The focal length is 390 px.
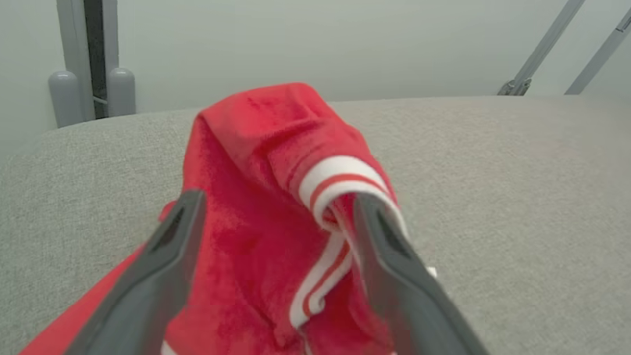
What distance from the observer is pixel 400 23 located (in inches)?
29.26

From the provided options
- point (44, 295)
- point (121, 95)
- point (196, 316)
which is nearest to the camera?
point (196, 316)

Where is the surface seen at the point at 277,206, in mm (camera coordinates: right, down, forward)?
(-14, 11, 142)

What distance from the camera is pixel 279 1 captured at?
601 millimetres

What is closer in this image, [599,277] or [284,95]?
[284,95]

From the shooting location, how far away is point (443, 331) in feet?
0.218

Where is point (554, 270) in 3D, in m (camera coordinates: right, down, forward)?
(0.174, 0.069, 0.290)

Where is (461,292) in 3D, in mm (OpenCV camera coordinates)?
(93, 73, 250)

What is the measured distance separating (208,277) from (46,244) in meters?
0.136

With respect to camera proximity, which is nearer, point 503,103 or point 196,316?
point 196,316

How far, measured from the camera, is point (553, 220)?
33.6cm

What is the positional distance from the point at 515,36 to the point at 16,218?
1022 millimetres

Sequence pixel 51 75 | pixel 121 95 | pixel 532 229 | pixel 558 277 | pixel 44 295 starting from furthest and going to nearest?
1. pixel 121 95
2. pixel 51 75
3. pixel 532 229
4. pixel 558 277
5. pixel 44 295

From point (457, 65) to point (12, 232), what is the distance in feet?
2.975

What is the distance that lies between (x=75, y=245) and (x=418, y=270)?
0.699 feet

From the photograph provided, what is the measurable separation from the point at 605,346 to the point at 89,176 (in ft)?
1.190

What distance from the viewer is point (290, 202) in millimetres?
136

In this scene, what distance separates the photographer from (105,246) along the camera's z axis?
8.44 inches

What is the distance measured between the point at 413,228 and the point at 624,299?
16.5 cm

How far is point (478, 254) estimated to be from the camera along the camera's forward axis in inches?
11.01

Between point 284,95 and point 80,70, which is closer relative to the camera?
point 284,95

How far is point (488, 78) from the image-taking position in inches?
39.43

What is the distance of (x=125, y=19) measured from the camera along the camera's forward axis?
0.507 metres
